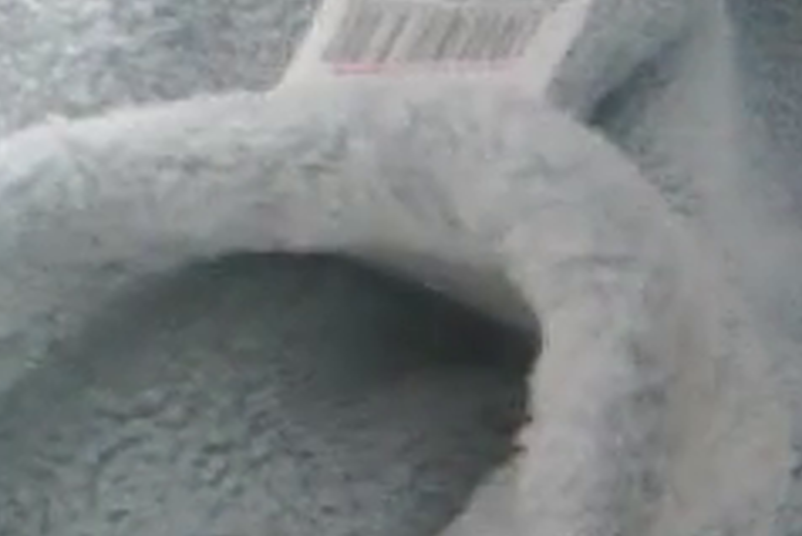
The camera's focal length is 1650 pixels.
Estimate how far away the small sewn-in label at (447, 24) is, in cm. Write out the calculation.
Real span ≈ 3.1 cm
Endpoints: (314, 19), (576, 30)
Span in the image = √((576 - 314)² + (30 - 19)²) = 262 px
Depth = focal length × real span / span in the image = 1650 × 3.1 / 262 = 19.5 cm
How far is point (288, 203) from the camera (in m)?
0.134
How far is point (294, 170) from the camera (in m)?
0.132
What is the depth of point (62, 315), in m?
0.146
